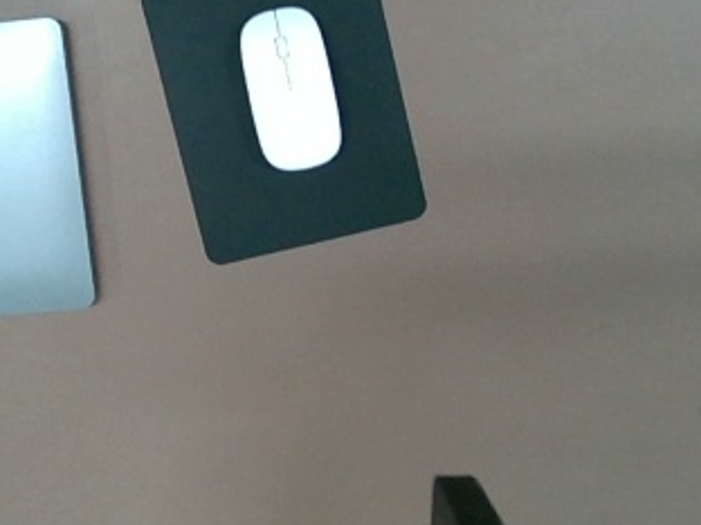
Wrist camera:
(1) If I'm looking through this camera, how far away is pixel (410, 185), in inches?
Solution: I'd say 25.0 inches.
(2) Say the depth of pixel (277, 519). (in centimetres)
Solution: The camera is 68.5 centimetres from pixel (277, 519).
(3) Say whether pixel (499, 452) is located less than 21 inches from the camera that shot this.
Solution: Nope.
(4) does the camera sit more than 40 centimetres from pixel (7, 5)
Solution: Yep.
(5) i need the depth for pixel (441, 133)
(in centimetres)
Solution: Somewhere near 63.1 centimetres.
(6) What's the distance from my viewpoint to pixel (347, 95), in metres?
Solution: Approximately 0.616 metres.
